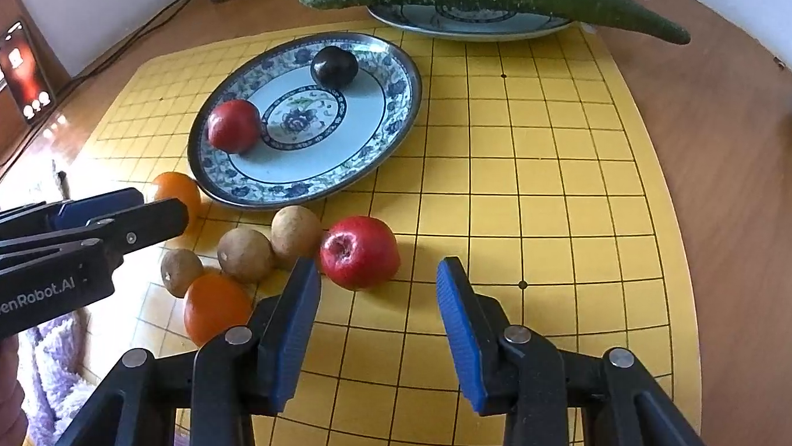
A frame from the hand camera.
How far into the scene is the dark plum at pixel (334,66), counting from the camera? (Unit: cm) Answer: 21.0 centimetres
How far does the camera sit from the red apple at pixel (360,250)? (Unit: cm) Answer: 13.0 centimetres
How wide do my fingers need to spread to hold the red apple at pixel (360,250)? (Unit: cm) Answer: 3.1 centimetres
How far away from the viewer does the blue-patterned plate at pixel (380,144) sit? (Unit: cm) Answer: 18.6 centimetres
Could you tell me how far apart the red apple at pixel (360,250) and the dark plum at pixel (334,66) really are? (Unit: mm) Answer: 125 millimetres
